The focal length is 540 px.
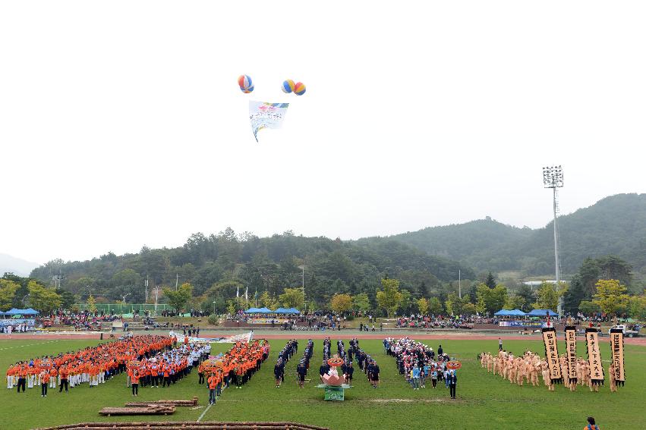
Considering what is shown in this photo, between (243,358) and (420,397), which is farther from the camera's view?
(243,358)

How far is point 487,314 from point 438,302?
7362 mm

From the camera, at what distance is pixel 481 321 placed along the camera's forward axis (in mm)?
64312

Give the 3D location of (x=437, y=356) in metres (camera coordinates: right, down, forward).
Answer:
(6.01, 7.44, 28.33)

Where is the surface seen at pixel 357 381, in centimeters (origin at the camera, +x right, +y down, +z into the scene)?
(155, 741, 2395)

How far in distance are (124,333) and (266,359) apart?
23.4 metres

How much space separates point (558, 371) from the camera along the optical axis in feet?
73.3

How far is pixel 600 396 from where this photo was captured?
2075 centimetres

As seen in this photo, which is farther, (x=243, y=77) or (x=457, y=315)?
(x=457, y=315)

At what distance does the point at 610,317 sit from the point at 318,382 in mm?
52581

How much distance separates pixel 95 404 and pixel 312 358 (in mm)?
15528

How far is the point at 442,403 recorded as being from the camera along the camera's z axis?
1906 centimetres

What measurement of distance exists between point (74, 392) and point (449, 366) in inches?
588

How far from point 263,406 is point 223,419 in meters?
2.24

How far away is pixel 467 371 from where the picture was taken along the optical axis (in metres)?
27.0

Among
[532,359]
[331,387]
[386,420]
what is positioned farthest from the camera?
[532,359]

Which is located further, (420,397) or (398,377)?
(398,377)

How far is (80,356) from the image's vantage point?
2522 centimetres

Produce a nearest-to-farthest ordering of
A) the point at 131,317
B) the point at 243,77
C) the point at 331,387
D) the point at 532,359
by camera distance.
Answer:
1. the point at 331,387
2. the point at 532,359
3. the point at 243,77
4. the point at 131,317

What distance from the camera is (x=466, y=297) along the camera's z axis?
7881 centimetres

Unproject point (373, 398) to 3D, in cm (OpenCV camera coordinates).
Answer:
(189, 683, 2008)

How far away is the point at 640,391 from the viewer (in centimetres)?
2161

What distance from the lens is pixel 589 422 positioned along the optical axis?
37.5 feet
